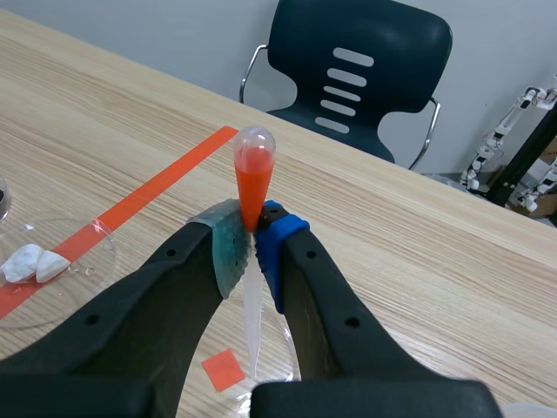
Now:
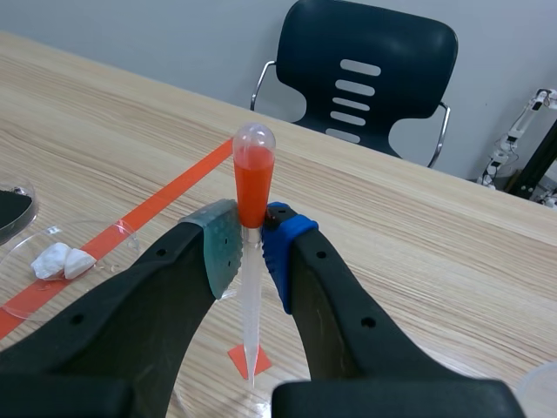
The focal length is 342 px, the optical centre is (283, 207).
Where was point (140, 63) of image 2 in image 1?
[126, 38]
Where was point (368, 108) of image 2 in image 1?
[359, 98]
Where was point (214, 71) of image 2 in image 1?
[203, 52]
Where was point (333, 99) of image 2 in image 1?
[324, 88]
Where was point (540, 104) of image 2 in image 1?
[528, 103]
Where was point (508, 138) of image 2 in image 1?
[495, 134]
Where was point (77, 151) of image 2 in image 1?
[53, 140]
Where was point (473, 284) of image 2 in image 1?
[447, 295]
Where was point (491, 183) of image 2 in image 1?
[475, 178]
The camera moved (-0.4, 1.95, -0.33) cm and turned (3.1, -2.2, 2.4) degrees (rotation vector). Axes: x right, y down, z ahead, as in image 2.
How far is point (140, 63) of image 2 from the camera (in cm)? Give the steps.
Match in image 1: (126, 38)
Lens distortion: small
With the camera's turn undone = (126, 38) rotated by (-3.1, 2.2, -2.4) degrees = (139, 69)
Shift in y = 69 − 63 = 6 px, too small to triangulate
Depth ≈ 96.2 cm
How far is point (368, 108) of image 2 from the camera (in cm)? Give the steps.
Match in image 1: (359, 98)
Lens distortion: small
With the camera's turn undone = (359, 98) rotated by (-3.1, 2.2, -2.4) degrees = (367, 114)
Shift in y = 114 − 108 = 6 px, too small to triangulate
Depth ≈ 95.2 cm
